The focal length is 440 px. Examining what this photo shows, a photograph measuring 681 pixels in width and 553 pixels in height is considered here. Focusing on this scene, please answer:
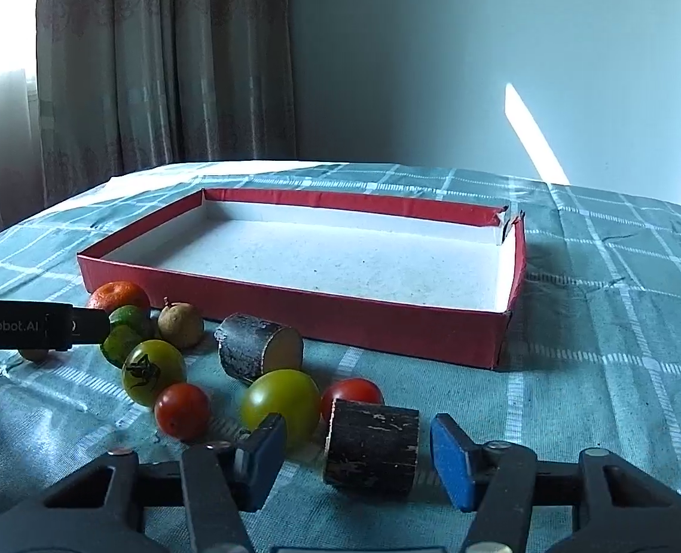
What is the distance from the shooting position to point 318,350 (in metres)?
0.256

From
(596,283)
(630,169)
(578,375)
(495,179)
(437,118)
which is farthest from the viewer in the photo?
(437,118)

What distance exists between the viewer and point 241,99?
129.5 cm

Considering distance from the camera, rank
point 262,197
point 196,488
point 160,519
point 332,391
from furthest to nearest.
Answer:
point 262,197
point 332,391
point 160,519
point 196,488

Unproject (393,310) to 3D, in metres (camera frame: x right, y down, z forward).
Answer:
(0.028, 0.018, 0.233)

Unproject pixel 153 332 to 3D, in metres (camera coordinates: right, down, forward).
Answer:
(-0.112, 0.032, 0.251)

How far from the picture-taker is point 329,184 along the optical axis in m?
0.589

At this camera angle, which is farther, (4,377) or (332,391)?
(4,377)

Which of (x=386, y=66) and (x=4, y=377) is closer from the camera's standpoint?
(x=4, y=377)

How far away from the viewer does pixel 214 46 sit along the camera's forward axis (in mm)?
1173

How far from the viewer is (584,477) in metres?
0.072

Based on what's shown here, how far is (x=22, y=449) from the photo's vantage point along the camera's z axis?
0.569 feet

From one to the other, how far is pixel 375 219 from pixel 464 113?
2.887 feet

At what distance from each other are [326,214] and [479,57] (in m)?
0.902

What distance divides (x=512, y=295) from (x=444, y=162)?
1.058 metres

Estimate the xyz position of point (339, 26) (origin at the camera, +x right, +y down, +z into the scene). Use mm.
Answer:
(-8, -781, 1240)

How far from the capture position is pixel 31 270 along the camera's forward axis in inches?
15.39

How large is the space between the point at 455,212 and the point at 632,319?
0.184 meters

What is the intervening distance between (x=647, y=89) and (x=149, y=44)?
1200 mm

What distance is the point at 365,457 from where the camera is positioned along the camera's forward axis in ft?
0.494

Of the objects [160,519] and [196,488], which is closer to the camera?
[196,488]

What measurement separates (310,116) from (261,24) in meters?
0.358

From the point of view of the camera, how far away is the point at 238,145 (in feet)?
4.421
